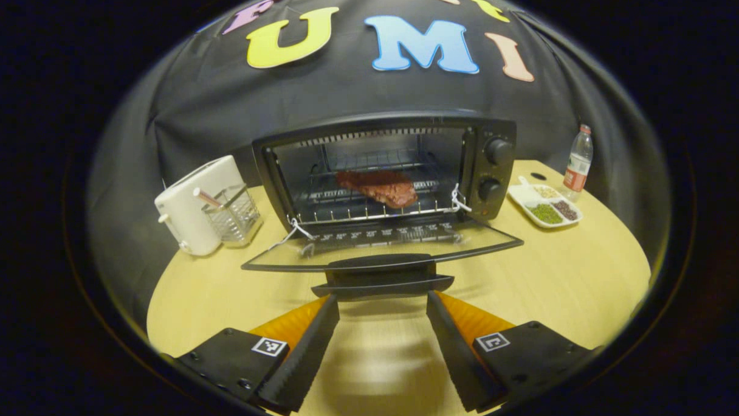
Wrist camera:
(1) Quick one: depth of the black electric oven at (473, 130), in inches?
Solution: That's 8.0 in.
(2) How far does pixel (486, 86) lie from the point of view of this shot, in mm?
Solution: Estimated at 451 mm.
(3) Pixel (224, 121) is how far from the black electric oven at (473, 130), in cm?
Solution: About 71.6 cm.
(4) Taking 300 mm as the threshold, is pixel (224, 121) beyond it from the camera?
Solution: Yes.
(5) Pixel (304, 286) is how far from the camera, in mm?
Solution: Looks like 249 mm.
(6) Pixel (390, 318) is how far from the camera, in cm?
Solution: Its depth is about 19.3 cm.
